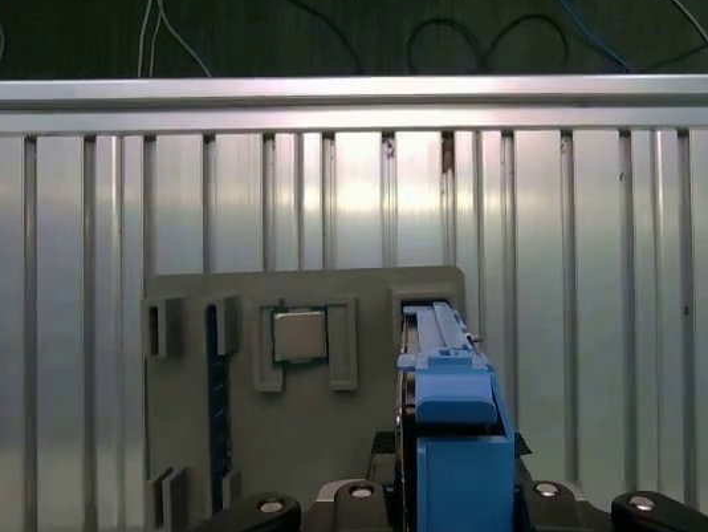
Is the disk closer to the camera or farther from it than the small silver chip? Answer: closer
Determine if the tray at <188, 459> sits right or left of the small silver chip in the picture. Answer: left
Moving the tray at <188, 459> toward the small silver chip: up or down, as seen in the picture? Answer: up
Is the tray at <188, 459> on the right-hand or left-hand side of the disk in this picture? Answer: left
